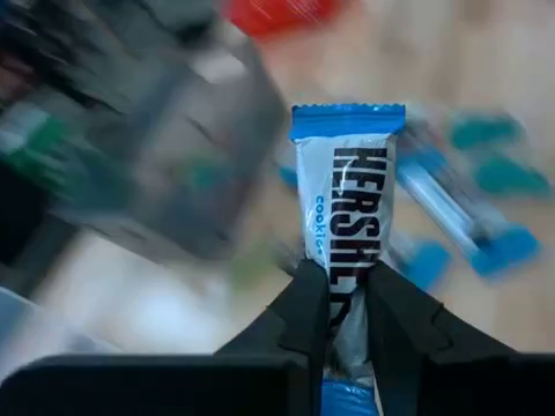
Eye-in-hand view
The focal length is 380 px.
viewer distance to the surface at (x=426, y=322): 2.6 inches
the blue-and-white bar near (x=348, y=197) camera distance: 3.9 inches
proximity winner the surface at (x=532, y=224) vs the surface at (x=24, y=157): The surface at (x=532, y=224)
